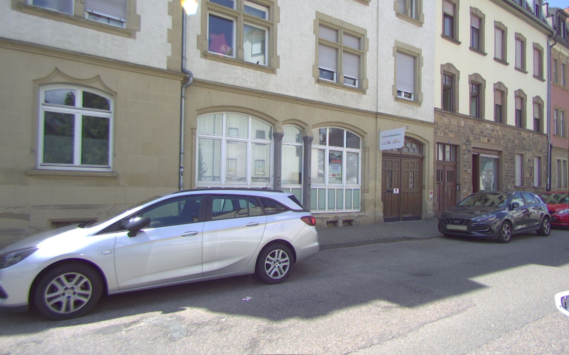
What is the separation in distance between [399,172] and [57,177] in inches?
453

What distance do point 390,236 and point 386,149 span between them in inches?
177

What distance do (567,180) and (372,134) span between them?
64.2ft

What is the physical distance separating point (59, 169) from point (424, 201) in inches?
507

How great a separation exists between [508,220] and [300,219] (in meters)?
7.15

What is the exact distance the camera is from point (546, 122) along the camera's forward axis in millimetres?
19430

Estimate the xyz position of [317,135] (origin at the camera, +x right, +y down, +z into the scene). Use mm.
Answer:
(1375, -1889, 13030)

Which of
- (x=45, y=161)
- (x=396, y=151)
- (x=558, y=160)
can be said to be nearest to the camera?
(x=45, y=161)

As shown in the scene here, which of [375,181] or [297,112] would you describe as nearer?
[297,112]

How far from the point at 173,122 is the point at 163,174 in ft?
4.26

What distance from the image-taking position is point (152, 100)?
7.28 m

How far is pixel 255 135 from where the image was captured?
31.3 feet

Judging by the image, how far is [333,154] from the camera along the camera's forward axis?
1081 centimetres

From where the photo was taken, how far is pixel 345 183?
11.0 m

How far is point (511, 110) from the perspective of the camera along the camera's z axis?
16855 millimetres

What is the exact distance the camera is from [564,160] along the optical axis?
20.8 meters

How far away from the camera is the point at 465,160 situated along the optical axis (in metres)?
14.5

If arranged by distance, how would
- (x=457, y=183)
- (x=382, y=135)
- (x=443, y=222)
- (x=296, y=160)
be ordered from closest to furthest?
(x=443, y=222) < (x=296, y=160) < (x=382, y=135) < (x=457, y=183)

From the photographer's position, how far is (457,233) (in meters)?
8.96

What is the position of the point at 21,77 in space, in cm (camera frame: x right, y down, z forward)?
(-550, -204, 605)

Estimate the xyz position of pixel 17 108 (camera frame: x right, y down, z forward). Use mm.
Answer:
(-5567, -1411, 6037)

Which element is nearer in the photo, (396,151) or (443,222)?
(443,222)

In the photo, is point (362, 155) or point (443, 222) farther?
point (362, 155)
